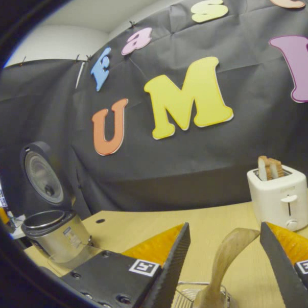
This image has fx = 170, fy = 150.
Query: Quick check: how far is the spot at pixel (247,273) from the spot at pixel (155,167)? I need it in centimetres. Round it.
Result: 59 cm
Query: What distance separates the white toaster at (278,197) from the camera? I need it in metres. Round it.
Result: 0.27 m
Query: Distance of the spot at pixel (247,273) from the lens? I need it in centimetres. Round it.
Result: 21 cm
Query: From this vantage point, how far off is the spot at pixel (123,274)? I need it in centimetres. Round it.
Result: 6 cm
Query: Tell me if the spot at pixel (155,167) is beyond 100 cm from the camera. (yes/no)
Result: No
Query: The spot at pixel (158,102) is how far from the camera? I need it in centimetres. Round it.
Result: 74 cm
